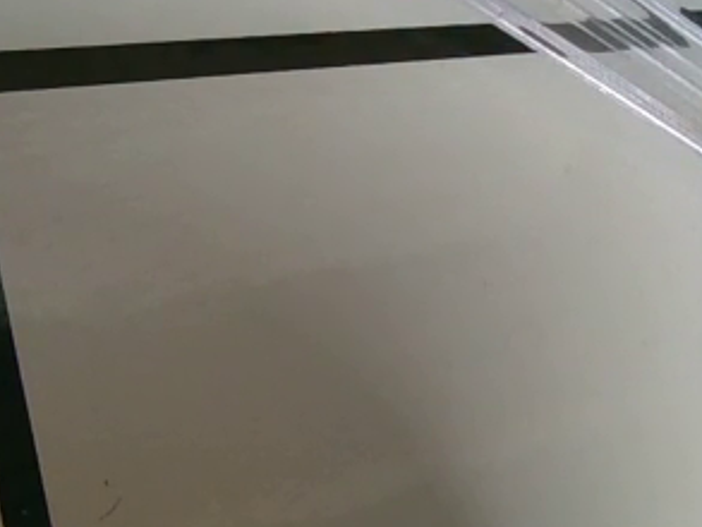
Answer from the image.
Prompt: the depth at the spot at <87, 480> in cm? Just the number.
Response: 9.3

Prompt: the depth at the spot at <339, 413> in cm? Just the number.
Response: 10.2

Prompt: the depth at the spot at <312, 315> in cm? Just the number.
Response: 10.2

Prompt: the depth at the spot at <516, 161> in cm? Just the number.
Response: 11.3

